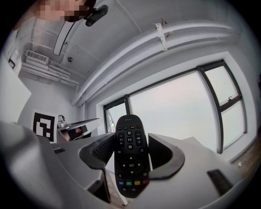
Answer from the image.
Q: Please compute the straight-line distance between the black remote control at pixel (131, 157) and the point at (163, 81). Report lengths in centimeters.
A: Approx. 129.4 cm.
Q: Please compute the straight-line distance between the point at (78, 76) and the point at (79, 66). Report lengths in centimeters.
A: Approx. 46.8 cm.
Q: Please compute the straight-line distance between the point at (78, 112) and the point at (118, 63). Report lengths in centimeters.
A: Approx. 236.1 cm.
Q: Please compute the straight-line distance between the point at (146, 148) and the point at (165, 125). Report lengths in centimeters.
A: Approx. 111.8 cm.
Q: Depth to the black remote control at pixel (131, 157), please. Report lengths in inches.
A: Approx. 3.2 in.
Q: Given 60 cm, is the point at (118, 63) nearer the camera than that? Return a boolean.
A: False
